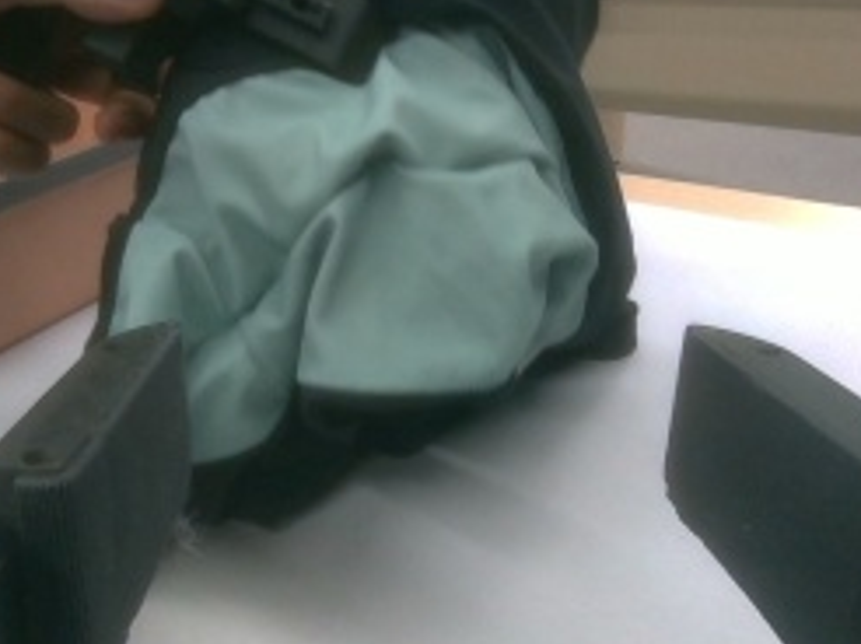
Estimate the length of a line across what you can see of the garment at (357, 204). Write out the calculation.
True size ~ 16.7 cm
Edge pixels: (118, 236), (610, 171)
Size in pixels = sqrt((610 - 118)**2 + (236 - 171)**2) = 496 px
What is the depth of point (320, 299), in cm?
20.8
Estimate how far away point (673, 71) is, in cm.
156.5
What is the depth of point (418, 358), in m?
0.209
